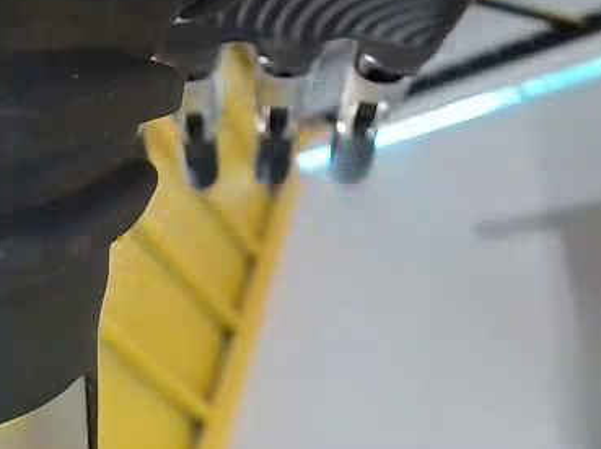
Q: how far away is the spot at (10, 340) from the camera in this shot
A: 2.6 inches
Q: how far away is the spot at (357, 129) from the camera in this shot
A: 7.0 inches
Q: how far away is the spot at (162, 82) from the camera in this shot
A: 2.8 inches
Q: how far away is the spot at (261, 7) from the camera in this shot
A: 3.8 inches
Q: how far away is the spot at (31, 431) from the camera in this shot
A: 3.0 inches
